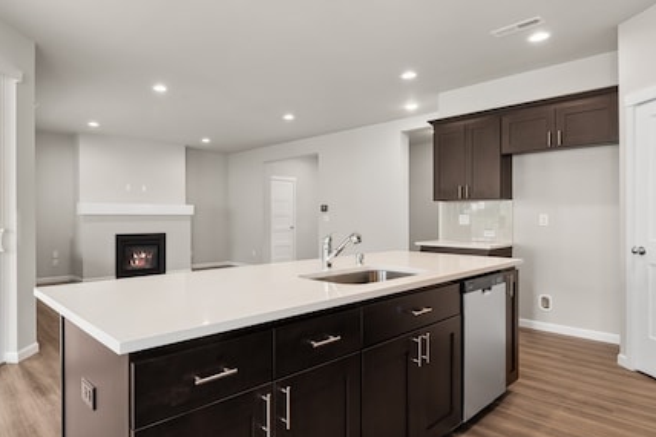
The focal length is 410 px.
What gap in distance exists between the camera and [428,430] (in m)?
2.09

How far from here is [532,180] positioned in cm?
478

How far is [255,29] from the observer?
320 centimetres

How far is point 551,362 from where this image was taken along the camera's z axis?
3.68 metres

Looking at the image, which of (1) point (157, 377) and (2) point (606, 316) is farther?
(2) point (606, 316)

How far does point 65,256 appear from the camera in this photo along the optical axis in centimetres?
687

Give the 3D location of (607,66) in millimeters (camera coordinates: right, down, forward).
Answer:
(2472, -1377, 4186)

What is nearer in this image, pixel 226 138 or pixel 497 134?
pixel 497 134

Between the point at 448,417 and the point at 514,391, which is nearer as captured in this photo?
the point at 448,417

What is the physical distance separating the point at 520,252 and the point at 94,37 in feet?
15.5

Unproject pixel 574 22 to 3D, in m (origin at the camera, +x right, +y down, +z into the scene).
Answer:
(1.82, -1.50, 3.47)

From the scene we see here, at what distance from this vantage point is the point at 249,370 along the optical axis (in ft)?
4.08

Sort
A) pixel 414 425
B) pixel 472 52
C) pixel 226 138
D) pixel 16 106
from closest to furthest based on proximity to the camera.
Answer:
pixel 414 425 < pixel 16 106 < pixel 472 52 < pixel 226 138

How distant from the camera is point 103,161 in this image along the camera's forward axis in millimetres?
6936

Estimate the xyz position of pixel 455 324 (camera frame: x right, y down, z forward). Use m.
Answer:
(0.65, 0.56, 2.32)

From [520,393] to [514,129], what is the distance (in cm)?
272

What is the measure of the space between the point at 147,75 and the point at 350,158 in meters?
3.79

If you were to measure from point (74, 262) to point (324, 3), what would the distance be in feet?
21.4

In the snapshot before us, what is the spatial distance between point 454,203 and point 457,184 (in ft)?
1.16

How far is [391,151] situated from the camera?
6.53m

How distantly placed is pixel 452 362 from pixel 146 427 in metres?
1.72

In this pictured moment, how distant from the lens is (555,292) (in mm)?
4653

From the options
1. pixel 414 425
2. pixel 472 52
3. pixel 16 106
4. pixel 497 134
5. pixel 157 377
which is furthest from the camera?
pixel 497 134
